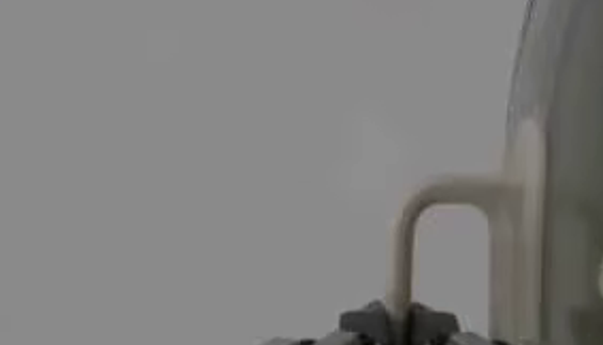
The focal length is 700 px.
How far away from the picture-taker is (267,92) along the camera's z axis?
0.541m

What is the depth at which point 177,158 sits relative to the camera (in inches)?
21.30

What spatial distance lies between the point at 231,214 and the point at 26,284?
16.1 cm

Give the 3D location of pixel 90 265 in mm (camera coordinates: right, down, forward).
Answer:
(-157, 69, 540)

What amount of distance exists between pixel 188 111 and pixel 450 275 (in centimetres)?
23.7

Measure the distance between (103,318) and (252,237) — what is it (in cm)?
12.6

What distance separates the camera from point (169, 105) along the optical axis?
54.3cm

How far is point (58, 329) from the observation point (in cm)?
53.9

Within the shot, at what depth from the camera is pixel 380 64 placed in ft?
1.769

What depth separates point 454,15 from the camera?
539mm

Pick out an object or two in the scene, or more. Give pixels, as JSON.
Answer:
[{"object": "round glass lid", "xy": [576, 77]}]

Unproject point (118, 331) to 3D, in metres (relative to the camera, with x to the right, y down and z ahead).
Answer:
(-0.135, 0.118, 0.537)

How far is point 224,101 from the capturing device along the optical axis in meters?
0.542

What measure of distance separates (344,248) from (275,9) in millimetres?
191

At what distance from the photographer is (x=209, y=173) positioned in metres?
0.540
